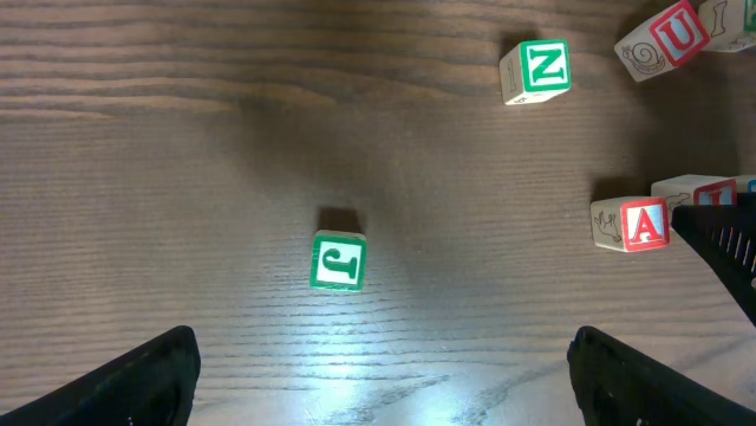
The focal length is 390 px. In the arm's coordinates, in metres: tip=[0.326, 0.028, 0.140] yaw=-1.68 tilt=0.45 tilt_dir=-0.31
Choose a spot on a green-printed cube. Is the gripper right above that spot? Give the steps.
Green-printed cube: at (339, 247)
Spot straight below the gripper: (358, 271)
Gap right in the picture ≈ -0.010 m
Gap up in the picture ≈ 0.013 m
Picture right, in the arm's axes = (cos(yaw), sin(yaw)) = (cos(-1.68), sin(-1.68)) = (-0.109, -0.994)
Picture up, in the arm's axes = (-sin(yaw), cos(yaw)) = (0.994, -0.109)
Move = gap right · picture right + gap up · picture up = -0.010 · (-0.109, -0.994) + 0.013 · (0.994, -0.109) = (0.014, 0.009) m
Goal = tip + move = (0.326, 0.028) + (0.014, 0.009) = (0.340, 0.037) m
Length of the move = √(0.014² + 0.009²) = 0.017 m
Lined up (within 0.02 m)? 0.017 < 0.02, so yes
